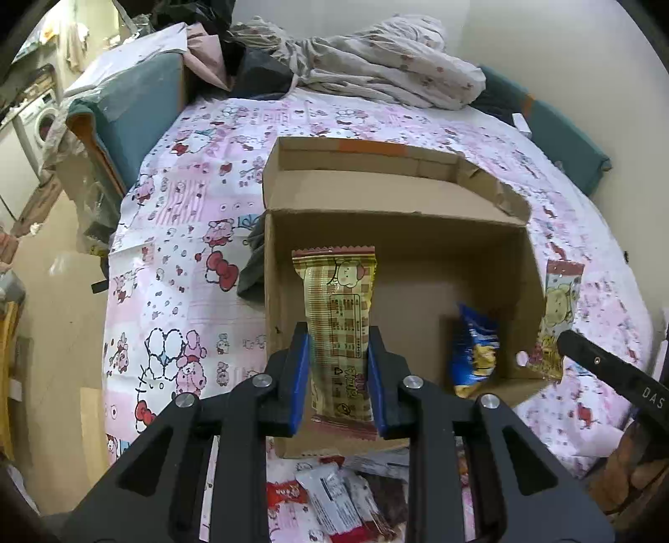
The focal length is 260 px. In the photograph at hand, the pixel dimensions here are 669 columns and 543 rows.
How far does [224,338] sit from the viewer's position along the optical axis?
0.858ft

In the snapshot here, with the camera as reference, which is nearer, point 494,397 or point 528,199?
point 494,397

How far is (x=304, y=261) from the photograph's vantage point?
0.113m

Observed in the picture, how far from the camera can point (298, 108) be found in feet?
2.063

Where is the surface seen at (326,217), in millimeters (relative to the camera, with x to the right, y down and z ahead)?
(-8, -40, 203)

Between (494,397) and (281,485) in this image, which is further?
(281,485)

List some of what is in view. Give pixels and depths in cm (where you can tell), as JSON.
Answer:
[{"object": "bundled blanket", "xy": [376, 67], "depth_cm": 68.7}, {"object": "blue snack bag", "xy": [474, 351], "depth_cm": 24.2}, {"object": "yellow checked snack packet", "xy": [336, 301], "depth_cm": 10.7}, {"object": "pink cartoon-print sheet", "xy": [180, 259], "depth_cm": 30.2}, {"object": "open cardboard box", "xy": [397, 233], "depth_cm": 23.9}, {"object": "teal cushion", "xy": [134, 109]}]

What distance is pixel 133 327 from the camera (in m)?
0.245

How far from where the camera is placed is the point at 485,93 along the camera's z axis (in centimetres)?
89.4

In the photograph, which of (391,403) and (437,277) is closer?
(391,403)

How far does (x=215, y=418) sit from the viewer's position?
64 mm

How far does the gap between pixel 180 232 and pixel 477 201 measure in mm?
408

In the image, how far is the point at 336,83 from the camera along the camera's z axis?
2.340 feet

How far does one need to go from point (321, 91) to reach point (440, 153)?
0.613 metres

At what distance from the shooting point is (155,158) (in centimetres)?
39.8

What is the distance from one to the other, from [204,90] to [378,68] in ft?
1.960

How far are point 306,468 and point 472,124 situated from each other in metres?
1.081

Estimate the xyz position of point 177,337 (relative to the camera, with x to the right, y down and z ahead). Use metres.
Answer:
(-0.183, 0.080, 0.249)
